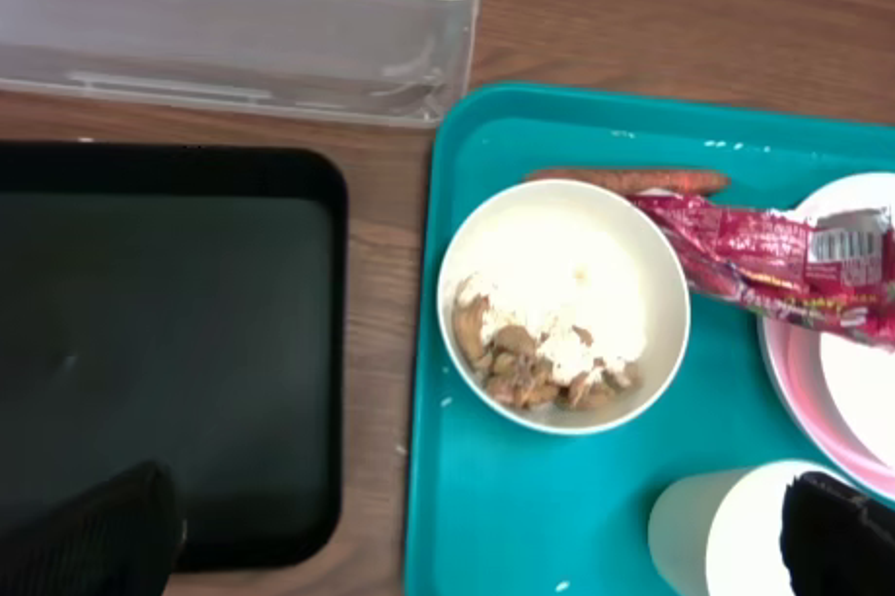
[request] In a horizontally flipped, selfie-style version of this photo, is the white cup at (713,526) on the right or left?
(A) left
(B) right
[reply] (A) left
[request] If a plan requires the white cup to be left of the gripper in the camera view, is that requirement met?
(A) yes
(B) no
[reply] (B) no
